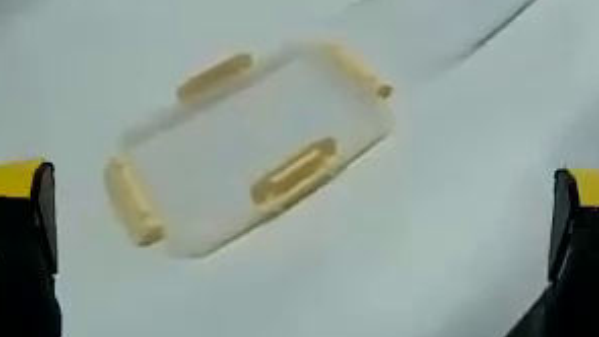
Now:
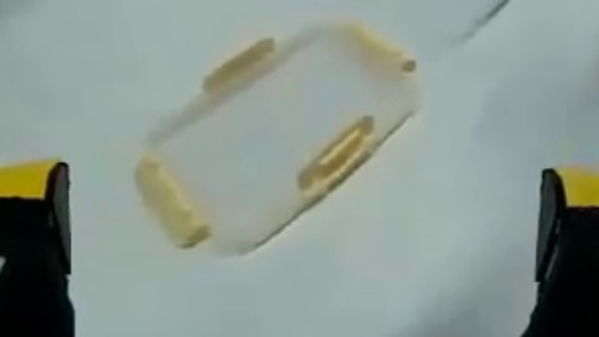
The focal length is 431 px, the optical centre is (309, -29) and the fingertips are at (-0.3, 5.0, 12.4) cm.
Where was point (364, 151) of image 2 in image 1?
[325, 172]
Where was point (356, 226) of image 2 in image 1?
[308, 244]
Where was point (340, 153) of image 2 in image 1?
[295, 172]
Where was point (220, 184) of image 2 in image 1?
[180, 190]
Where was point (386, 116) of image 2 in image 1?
[355, 139]
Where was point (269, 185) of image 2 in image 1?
[227, 197]
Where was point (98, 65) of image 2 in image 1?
[88, 68]
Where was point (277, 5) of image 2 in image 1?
[265, 19]
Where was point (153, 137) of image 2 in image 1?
[127, 140]
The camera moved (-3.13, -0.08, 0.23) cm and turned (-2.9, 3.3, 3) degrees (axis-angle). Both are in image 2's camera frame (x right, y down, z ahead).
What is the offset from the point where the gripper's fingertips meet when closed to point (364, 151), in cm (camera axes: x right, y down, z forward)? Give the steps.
In image 1: (325, 172)
Lens distortion: large, but it has little effect on this depth
Corrected for the turn = (325, 172) rotated by (2.9, -3.3, -3) degrees = (310, 145)
Parallax in x = 310 - 364 = -54 px
Pixels from centre = 310 - 309 = 1 px
Depth = (focal length * move right - pixels from centre * move ahead) / parallax = (431 * (-3.13) - 1 * 0.23) / (-54) = (-1349.03 - 0.23) / (-54) = -1349.26 / (-54) = 25.0 cm
Right of the camera ≈ 3.4 cm
Down from the camera ≈ 11.2 cm
From the fingertips = (right, down, depth) - fingertips = (3.4, 11.2, 25.0) - (-0.3, 5.0, 12.4) = (3.7, 6.2, 12.6) cm
Between the fingers? no
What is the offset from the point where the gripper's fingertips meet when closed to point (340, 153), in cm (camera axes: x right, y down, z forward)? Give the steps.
In image 1: (295, 172)
Lens distortion: large, but it has little effect on this depth
Corrected for the turn = (295, 172) rotated by (2.9, -3.3, -3) degrees = (280, 148)
Parallax in x = 280 - 340 = -60 px
Pixels from centre = 280 - 309 = -29 px
Depth = (focal length * move right - pixels from centre * move ahead) / parallax = (431 * (-3.13) - (-29) * 0.23) / (-60) = (-1349.03 - (-6.67)) / (-60) = -1342.36 / (-60) = 22.4 cm
Right of the camera ≈ 1.7 cm
Down from the camera ≈ 10.0 cm
From the fingertips = (right, down, depth) - fingertips = (1.7, 10.0, 22.4) - (-0.3, 5.0, 12.4) = (2.0, 5.0, 10.0) cm
Between the fingers? no
